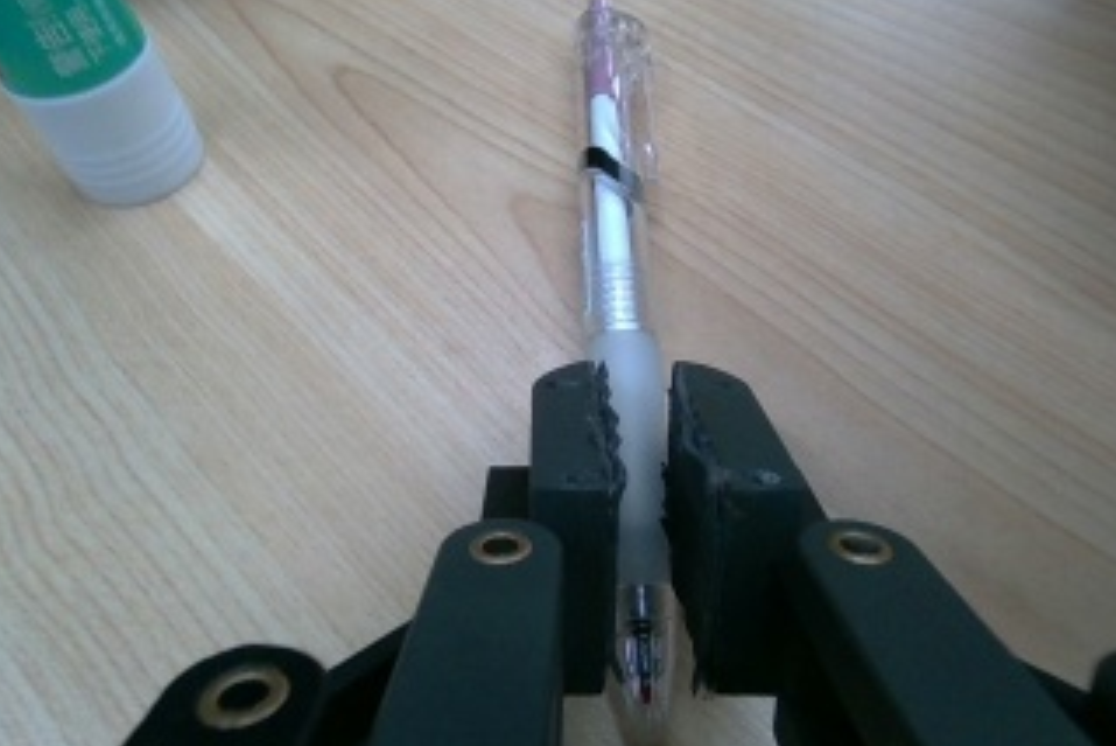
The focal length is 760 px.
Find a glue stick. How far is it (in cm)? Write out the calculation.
Location: (47, 15)
Endpoints: (11, 101), (132, 11)
Size in the image = √((132 - 11)² + (101 - 11)²) = 151 px
Actual size ≈ 2.5 cm
Depth = focal length × actual size / size in the image = 760 × 2.5 / 151 = 12.6 cm
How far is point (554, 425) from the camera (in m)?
0.084
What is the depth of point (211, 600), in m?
0.107
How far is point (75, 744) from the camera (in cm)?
9.8
